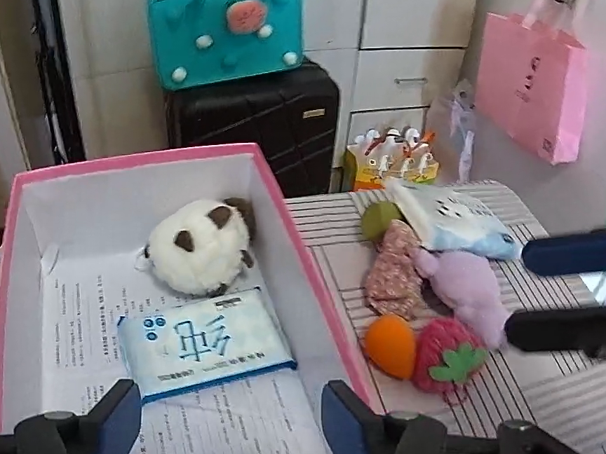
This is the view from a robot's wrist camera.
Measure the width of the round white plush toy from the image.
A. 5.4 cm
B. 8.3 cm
B
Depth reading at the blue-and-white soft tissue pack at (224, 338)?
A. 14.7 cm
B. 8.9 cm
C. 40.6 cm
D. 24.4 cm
C
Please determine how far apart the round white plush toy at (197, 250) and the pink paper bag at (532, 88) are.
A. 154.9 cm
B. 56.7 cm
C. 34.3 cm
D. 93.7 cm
D
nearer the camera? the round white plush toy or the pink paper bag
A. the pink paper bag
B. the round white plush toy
B
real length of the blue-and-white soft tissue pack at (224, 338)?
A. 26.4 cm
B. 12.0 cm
B
